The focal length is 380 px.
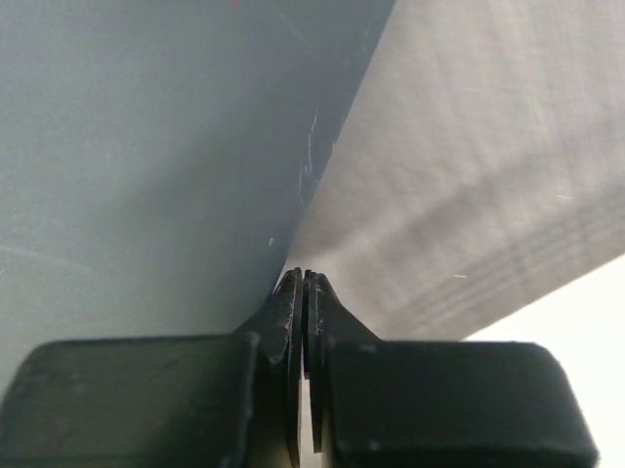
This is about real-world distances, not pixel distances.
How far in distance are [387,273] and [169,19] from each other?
0.429 ft

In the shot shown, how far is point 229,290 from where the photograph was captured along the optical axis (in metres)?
0.150

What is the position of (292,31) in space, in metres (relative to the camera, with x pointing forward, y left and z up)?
(0.121, 0.007, 0.064)

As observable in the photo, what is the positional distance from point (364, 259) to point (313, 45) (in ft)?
0.297

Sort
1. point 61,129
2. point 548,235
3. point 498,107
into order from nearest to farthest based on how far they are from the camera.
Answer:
point 61,129 → point 498,107 → point 548,235

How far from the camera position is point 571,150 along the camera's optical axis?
180 mm

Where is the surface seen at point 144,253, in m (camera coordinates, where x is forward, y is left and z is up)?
(0.133, 0.059, -0.007)

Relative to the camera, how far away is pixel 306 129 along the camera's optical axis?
13.5 centimetres

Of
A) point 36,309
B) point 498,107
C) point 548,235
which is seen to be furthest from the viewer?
point 548,235

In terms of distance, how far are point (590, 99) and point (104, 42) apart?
0.637 feet

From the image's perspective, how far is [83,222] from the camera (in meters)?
0.123

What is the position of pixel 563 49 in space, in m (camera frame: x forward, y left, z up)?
(0.156, -0.103, 0.076)

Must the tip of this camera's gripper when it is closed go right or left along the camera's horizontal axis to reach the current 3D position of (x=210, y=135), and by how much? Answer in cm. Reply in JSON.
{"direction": "left", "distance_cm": 3.1}

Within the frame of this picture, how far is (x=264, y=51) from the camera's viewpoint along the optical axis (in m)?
0.120

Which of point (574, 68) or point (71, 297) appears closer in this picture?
point (71, 297)

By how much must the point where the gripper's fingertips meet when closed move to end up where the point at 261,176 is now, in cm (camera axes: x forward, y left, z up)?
(-1.3, 1.6, 3.8)

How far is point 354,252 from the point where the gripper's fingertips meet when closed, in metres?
0.030

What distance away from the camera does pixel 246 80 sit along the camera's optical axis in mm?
122

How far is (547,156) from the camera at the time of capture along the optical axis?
0.177 metres

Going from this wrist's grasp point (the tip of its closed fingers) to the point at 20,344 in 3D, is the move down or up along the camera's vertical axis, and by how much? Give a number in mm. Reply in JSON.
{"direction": "down", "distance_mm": 23}

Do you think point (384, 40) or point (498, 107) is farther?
point (498, 107)

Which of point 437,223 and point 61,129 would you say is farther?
point 437,223

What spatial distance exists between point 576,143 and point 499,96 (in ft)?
0.177

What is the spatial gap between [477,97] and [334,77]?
6.3 cm

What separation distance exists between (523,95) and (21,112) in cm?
18.1

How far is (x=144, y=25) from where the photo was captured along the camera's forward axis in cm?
10.6

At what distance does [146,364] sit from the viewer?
3.3 cm
